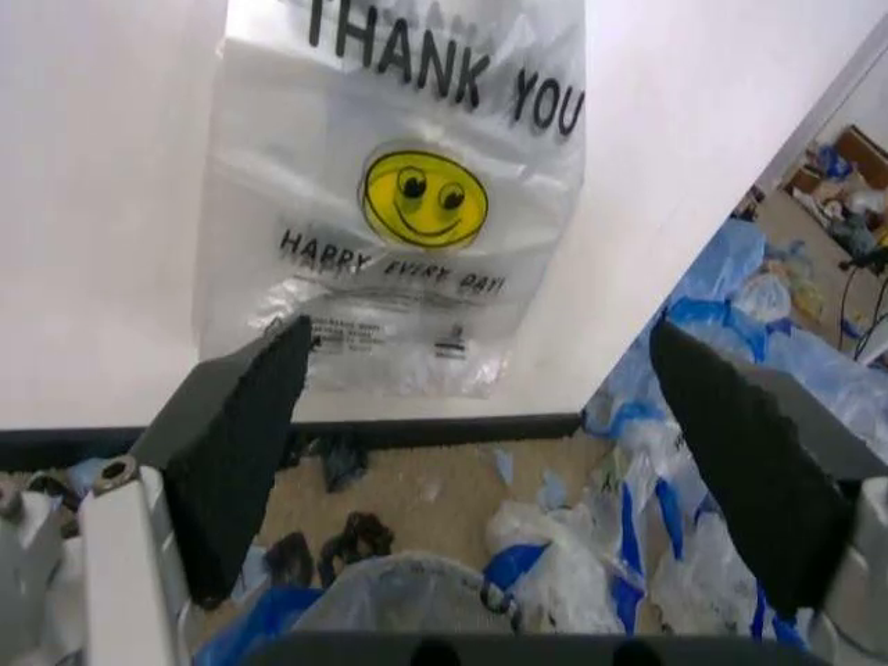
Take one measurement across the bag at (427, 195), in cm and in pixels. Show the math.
Actual span: about 32.5 cm
Edges: (205, 191), (575, 198)
Span in pixels = sqrt((575 - 205)^2 + (198 - 191)^2) = 370 px
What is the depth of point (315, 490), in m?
0.611
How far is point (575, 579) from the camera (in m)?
0.591
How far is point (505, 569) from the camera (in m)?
0.619
